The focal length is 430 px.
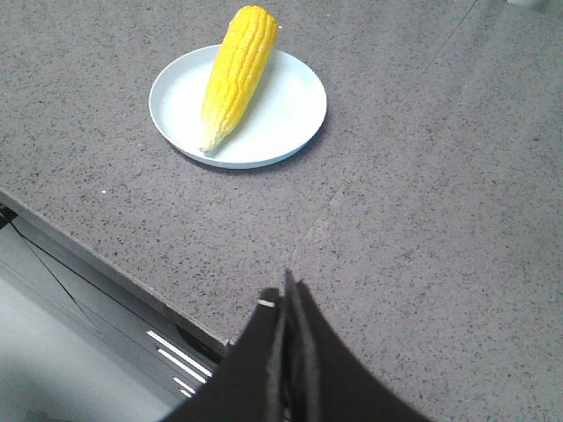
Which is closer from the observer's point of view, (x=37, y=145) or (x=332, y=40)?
(x=37, y=145)

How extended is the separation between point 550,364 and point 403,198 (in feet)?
0.568

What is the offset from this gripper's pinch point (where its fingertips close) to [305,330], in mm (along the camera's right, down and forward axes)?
(2, -6, -28)

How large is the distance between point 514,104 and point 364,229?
262mm

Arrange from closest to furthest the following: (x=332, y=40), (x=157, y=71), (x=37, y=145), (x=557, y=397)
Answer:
(x=557, y=397), (x=37, y=145), (x=157, y=71), (x=332, y=40)

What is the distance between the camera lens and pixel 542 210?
0.412 m

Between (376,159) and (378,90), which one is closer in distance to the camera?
(376,159)

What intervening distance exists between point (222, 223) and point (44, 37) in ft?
1.144

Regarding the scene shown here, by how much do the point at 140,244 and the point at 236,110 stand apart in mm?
158

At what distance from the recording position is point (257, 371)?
0.075 m

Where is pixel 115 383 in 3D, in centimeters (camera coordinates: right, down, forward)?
(-38.2, 42.8, 102.3)

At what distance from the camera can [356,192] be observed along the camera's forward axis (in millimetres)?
412

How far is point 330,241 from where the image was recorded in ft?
1.242

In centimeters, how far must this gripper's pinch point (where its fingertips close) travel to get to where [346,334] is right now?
23.0

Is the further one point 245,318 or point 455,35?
point 455,35

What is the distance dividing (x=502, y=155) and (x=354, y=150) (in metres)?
0.155

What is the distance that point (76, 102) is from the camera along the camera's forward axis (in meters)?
0.464

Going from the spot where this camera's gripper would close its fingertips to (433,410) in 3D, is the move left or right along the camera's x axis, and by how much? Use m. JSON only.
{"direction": "right", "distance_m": 0.104}

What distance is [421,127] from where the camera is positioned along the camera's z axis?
47.0 centimetres

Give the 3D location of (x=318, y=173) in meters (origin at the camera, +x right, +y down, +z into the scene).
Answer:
(0.038, -0.027, 0.424)

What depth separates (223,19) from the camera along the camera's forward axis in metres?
0.572

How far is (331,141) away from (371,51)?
0.170 m

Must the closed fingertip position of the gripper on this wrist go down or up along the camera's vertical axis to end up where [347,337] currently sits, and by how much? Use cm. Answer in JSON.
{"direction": "down", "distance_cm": 7.1}

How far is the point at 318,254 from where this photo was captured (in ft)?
1.215

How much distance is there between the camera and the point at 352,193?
411 mm

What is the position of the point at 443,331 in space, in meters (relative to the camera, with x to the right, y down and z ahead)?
(0.127, 0.101, 0.337)

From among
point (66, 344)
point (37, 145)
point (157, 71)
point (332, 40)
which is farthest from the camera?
point (66, 344)
